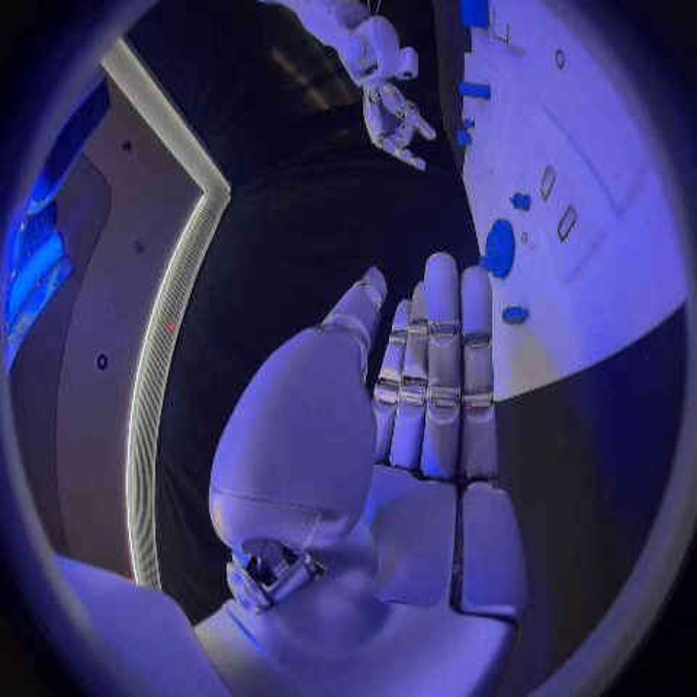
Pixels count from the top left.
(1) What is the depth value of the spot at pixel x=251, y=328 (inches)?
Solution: 37.8 in, roughly.
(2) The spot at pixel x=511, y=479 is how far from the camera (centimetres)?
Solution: The spot at pixel x=511, y=479 sits about 15.3 cm away.
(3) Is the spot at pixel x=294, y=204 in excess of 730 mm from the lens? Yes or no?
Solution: Yes.
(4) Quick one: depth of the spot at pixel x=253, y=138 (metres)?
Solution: The depth is 1.173 m.
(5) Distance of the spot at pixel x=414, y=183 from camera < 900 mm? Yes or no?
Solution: No.
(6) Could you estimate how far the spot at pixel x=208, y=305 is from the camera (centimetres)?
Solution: 107.9 cm or so.
